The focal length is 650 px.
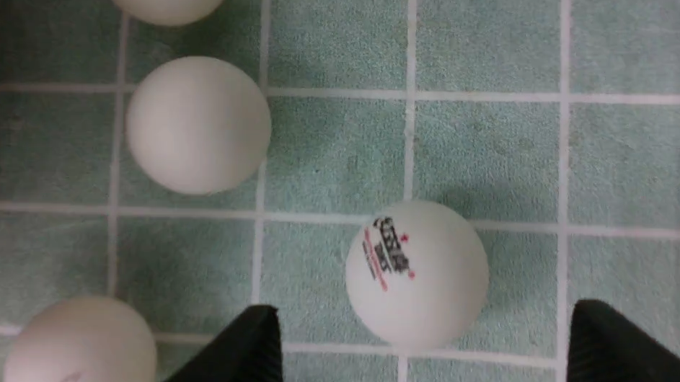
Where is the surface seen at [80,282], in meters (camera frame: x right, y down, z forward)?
(-0.085, 0.030, 0.227)

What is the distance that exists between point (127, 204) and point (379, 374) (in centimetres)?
10.0

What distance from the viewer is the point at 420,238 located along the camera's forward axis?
170mm

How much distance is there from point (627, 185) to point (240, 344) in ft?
0.464

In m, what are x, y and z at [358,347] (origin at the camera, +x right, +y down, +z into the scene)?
(0.006, 0.050, 0.209)

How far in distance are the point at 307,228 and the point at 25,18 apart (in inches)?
4.79

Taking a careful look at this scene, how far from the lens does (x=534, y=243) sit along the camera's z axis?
0.654 ft

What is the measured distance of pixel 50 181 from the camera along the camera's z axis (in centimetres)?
23.0

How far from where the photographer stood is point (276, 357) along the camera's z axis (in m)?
0.116

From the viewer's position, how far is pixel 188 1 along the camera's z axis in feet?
0.643

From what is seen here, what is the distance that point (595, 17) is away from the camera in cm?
19.8

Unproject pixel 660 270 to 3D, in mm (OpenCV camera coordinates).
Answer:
(97, 24, 192)

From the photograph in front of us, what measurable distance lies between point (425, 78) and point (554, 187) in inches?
2.10

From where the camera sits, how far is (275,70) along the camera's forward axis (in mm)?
217

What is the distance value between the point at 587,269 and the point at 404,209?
0.208 feet

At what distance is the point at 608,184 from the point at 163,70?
0.446ft

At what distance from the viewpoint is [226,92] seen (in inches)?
7.40

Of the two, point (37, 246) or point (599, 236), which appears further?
point (37, 246)

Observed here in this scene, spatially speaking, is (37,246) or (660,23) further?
(37,246)

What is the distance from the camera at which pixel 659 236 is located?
19.2cm
